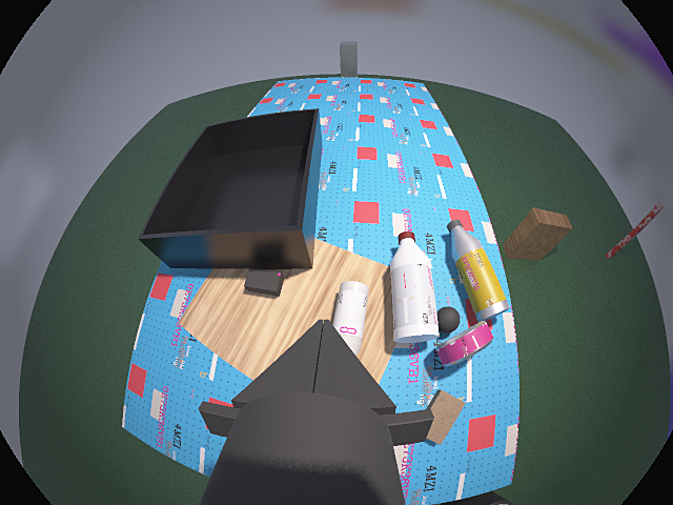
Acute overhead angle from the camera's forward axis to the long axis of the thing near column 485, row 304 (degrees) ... 6
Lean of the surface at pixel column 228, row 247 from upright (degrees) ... 0
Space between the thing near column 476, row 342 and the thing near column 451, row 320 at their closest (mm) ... 8
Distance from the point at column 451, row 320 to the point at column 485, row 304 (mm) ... 64
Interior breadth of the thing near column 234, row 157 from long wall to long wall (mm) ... 303
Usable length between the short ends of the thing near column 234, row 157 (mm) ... 365
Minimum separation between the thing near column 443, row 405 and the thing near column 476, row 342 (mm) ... 37
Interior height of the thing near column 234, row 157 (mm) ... 105
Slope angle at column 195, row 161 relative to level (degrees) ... 90
